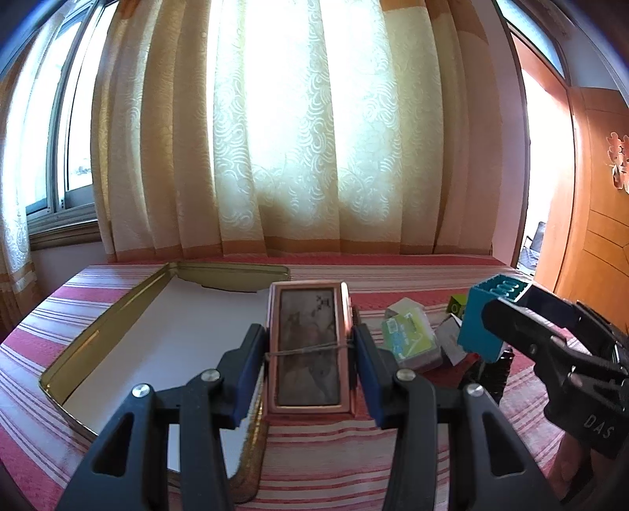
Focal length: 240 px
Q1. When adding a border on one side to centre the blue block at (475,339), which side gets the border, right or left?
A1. right

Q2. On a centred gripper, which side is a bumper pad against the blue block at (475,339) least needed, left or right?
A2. left

